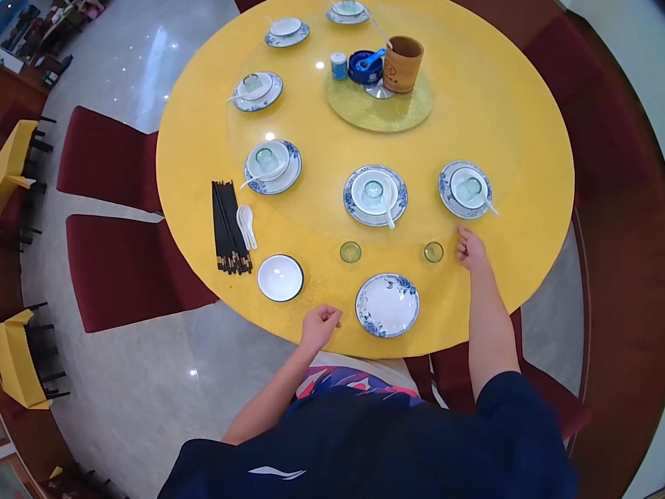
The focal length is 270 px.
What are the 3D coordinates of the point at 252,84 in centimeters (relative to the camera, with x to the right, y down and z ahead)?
(-24.0, -50.6, 68.9)

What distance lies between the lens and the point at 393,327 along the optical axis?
26.22 inches

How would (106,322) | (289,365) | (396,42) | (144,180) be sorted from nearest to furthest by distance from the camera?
(289,365), (396,42), (106,322), (144,180)

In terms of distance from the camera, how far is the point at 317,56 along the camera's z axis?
74.3 centimetres

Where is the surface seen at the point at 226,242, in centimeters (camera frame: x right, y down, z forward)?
(-30.0, -2.1, 72.7)

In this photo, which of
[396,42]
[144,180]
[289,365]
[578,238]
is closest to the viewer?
[289,365]

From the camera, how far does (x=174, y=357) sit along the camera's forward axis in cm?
149.0

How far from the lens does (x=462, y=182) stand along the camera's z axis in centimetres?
64.3

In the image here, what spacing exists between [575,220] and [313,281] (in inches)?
74.79

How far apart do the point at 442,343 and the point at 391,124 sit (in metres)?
0.63

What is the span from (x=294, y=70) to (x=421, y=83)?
406mm

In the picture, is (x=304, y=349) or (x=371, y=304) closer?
(x=304, y=349)

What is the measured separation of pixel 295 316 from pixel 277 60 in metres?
0.83

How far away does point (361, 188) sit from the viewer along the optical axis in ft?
2.14

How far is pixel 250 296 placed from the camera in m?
0.72

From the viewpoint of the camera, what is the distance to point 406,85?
2.203ft

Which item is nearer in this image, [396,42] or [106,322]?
[396,42]

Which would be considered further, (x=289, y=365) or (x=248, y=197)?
(x=248, y=197)

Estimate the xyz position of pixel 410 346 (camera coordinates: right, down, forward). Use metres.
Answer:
(0.213, 0.262, 0.682)

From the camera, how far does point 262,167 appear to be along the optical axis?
664 mm

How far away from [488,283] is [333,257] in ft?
1.28

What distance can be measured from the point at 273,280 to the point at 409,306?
349mm

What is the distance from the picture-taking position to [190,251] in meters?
0.74
